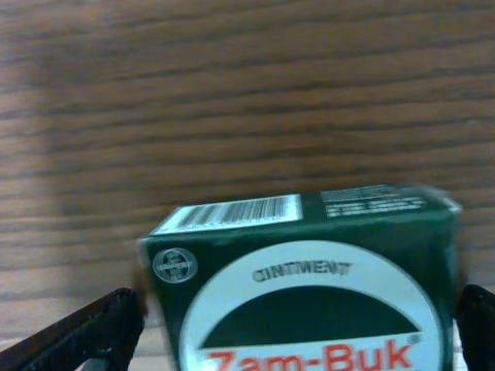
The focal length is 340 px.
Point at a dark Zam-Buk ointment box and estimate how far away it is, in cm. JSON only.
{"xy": [303, 279], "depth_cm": 6.4}
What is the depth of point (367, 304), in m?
0.07
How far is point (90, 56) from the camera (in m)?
0.08
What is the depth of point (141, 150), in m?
0.09
